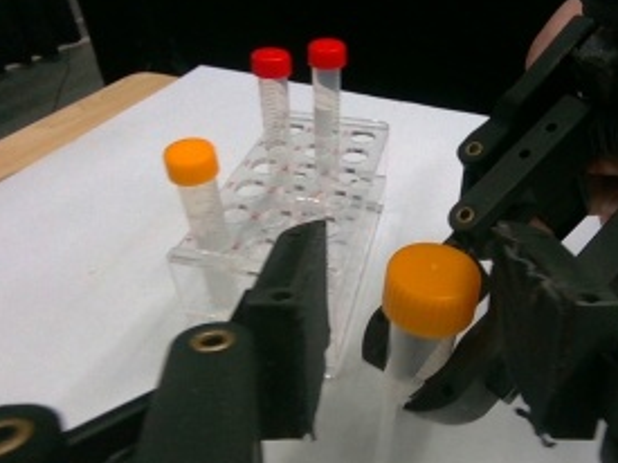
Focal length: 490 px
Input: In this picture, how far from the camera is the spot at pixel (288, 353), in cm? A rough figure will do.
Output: around 8 cm
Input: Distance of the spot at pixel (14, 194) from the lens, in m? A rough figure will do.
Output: around 0.41 m
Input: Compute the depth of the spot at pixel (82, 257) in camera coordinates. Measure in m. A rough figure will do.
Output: around 0.35 m
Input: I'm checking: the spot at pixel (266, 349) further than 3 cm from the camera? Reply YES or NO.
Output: YES
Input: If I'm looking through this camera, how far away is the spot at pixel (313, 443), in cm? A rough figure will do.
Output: around 23 cm
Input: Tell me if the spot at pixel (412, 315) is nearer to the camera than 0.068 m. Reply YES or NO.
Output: NO
